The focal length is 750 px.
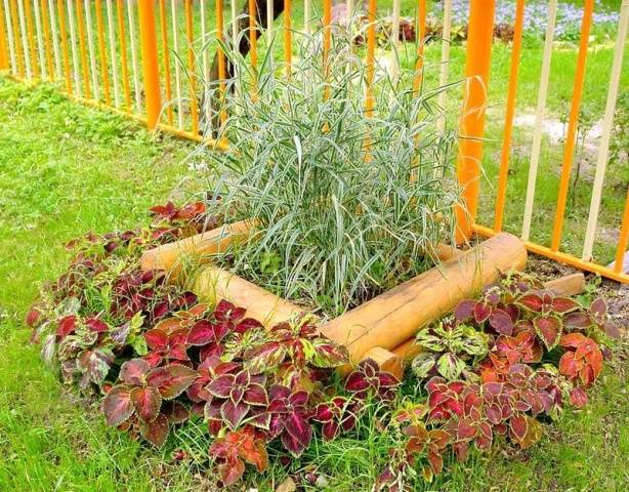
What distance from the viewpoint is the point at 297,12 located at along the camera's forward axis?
32.1ft

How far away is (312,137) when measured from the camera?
2701 millimetres

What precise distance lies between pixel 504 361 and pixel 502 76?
15.4ft

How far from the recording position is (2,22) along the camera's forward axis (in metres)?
6.93

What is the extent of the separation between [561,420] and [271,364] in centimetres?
101

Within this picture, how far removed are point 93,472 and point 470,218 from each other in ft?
6.14

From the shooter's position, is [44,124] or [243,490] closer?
[243,490]

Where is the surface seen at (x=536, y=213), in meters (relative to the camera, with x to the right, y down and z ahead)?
(1.21, -0.18, 4.09)

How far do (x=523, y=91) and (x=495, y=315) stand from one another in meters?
4.02

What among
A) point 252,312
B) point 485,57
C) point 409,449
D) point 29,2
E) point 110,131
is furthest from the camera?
point 29,2

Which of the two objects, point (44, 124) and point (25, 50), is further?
point (25, 50)

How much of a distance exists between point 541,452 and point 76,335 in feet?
5.34

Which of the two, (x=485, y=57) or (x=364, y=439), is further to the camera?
(x=485, y=57)

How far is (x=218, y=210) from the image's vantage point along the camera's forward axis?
297cm

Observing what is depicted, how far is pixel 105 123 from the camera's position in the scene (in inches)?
216

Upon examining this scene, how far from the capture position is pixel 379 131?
2.91 meters

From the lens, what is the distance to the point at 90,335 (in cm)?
263

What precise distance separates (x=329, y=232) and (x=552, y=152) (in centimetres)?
263

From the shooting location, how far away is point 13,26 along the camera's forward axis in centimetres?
677

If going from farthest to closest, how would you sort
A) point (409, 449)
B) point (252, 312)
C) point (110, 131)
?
point (110, 131) > point (252, 312) > point (409, 449)

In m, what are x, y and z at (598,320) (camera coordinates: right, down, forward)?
(1.03, 0.27, 2.72)

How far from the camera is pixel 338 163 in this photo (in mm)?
2770

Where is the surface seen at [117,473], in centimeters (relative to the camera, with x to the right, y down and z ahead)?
(-61, 70, 231)
